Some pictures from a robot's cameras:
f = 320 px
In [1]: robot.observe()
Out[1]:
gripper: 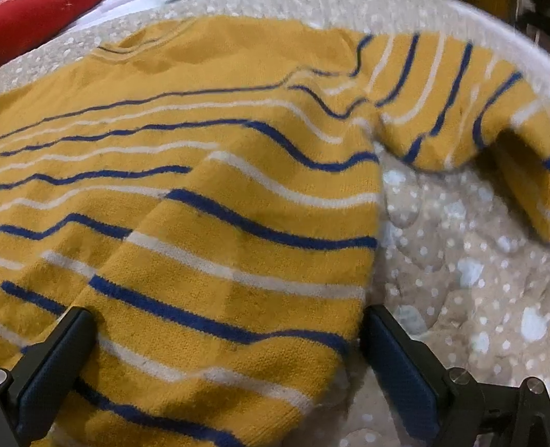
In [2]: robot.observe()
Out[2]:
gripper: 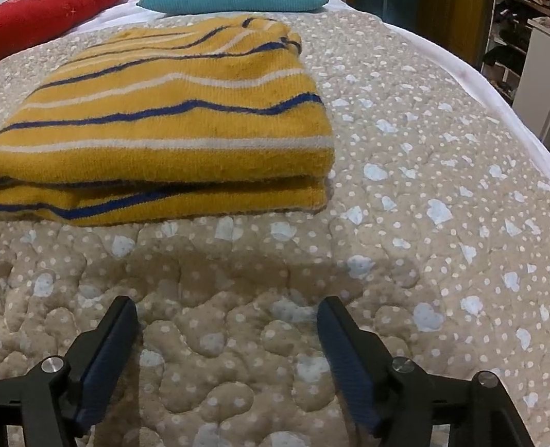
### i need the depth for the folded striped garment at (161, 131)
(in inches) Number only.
5.0

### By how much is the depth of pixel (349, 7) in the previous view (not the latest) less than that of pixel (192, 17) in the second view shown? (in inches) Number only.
5.6

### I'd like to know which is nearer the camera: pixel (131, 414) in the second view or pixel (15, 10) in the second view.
pixel (131, 414) in the second view

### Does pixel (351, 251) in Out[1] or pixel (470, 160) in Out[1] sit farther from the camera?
pixel (470, 160) in Out[1]

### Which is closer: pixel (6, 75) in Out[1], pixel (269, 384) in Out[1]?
pixel (269, 384) in Out[1]

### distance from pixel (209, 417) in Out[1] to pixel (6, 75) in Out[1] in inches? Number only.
22.3

